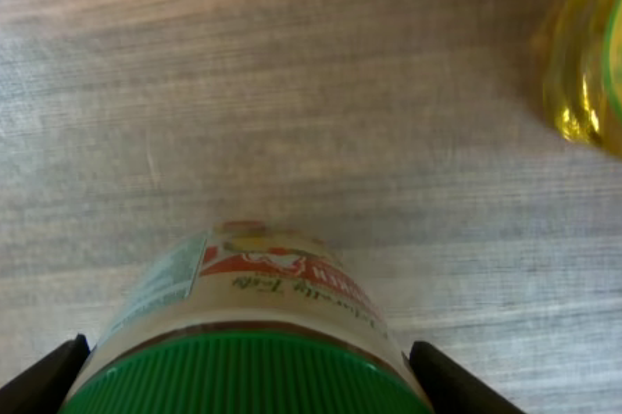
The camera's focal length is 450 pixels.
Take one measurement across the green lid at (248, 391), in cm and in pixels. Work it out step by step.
Physical span ≈ 5.0 cm
Edges: (79, 391), (410, 391)
Span in the image = 410 - 79 = 331 px
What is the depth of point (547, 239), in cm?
16.0
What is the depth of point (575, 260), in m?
0.162
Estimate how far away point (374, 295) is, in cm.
16.8
